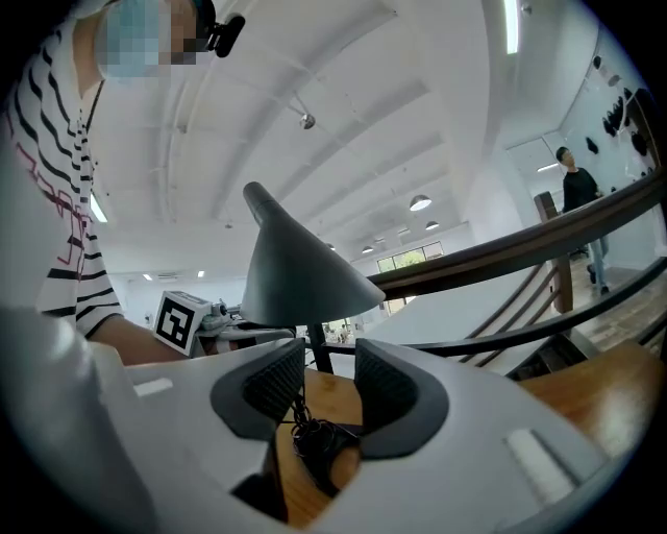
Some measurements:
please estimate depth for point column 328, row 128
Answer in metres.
2.59 metres
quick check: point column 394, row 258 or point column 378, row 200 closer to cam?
point column 378, row 200
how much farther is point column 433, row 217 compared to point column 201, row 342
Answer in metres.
5.36 metres
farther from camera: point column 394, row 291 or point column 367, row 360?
point column 394, row 291
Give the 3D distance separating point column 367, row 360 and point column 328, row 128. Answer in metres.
3.71 metres
